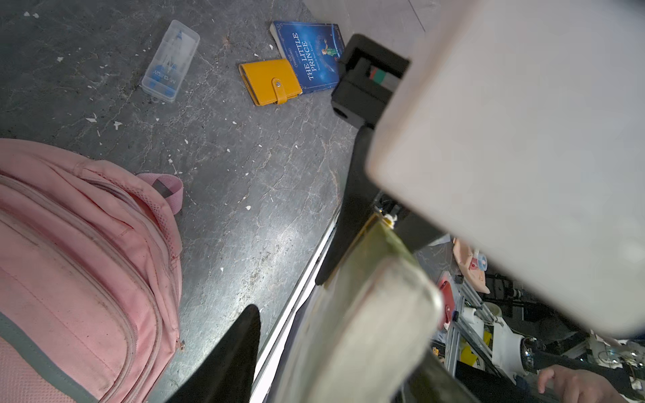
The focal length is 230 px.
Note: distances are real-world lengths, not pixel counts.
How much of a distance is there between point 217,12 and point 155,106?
217 millimetres

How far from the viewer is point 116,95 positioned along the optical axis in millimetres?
307

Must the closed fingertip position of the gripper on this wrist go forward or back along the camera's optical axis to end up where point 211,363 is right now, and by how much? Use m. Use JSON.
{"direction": "back", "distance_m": 0.030}

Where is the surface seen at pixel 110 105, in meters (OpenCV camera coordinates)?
(-0.284, -0.107, 0.301)

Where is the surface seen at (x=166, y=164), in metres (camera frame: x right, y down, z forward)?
(-0.226, -0.037, 0.328)

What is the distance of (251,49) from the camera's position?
1.473 ft

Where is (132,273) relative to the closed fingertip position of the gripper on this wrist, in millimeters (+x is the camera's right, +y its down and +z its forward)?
(-205, 32, 150)

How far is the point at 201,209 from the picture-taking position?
13.55 inches

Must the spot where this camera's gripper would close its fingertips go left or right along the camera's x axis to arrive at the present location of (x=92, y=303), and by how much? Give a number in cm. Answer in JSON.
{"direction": "left", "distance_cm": 21.9}

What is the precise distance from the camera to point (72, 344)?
20.6cm

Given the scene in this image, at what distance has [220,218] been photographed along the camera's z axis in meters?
0.36

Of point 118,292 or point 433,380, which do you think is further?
point 118,292

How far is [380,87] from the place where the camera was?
0.09m

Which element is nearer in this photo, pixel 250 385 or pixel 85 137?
pixel 250 385

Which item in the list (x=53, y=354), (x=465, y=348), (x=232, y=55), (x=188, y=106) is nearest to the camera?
(x=53, y=354)

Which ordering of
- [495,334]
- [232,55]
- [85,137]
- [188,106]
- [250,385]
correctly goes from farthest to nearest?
1. [495,334]
2. [232,55]
3. [188,106]
4. [85,137]
5. [250,385]

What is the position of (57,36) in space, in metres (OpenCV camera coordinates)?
(-0.333, -0.182, 0.283)

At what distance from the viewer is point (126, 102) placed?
31.3 cm

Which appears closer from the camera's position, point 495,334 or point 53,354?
point 53,354

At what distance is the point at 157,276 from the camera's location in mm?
249

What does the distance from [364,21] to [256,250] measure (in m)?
0.59

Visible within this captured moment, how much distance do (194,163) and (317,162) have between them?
0.789ft

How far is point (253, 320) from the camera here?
0.09m

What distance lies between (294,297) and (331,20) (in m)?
0.65

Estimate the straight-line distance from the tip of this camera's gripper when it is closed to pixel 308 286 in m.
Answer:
0.35

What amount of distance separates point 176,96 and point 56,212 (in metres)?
0.21

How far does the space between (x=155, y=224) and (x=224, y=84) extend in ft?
0.83
